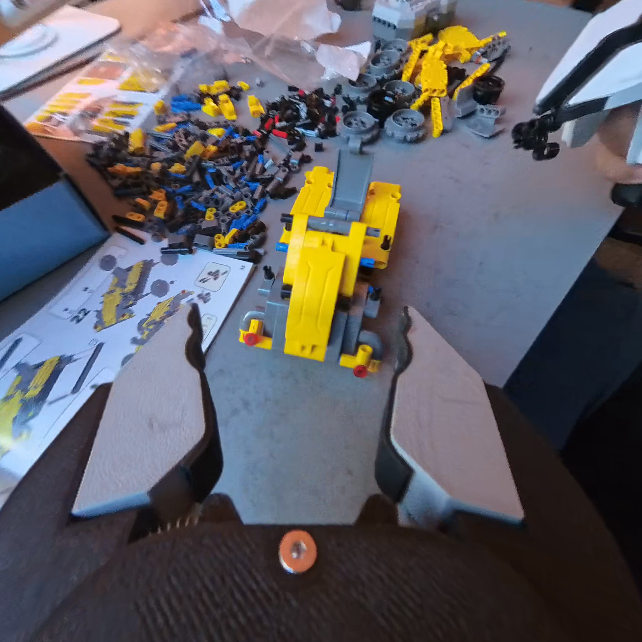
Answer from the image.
nearer the camera? the point at x=181, y=362 or the blue box at pixel x=8, y=242
Answer:
The point at x=181, y=362.
Of the grey wheels at pixel x=405, y=125 and the point at x=57, y=325, is the latter farther from the camera?
Answer:
Nope.
Measure how far the grey wheels at pixel x=405, y=125 and the blue box at pixel x=8, y=242 are from each other. Give it in centimetres.
Answer:
33.2 cm.
Which is the closer of the two, the point at x=245, y=402 or the point at x=300, y=122?
Answer:
The point at x=245, y=402.
